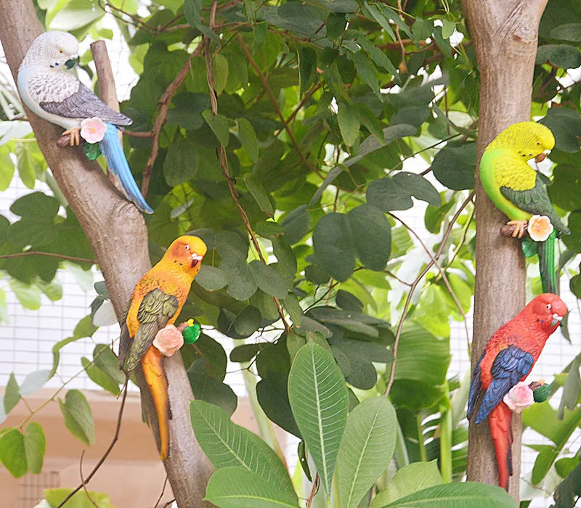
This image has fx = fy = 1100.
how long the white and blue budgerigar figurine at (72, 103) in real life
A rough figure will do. 0.3 meters
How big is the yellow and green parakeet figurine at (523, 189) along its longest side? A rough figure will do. 0.2 meters
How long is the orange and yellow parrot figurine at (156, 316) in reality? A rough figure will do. 0.3 meters
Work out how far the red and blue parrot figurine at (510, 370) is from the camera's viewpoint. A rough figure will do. 1.4 meters
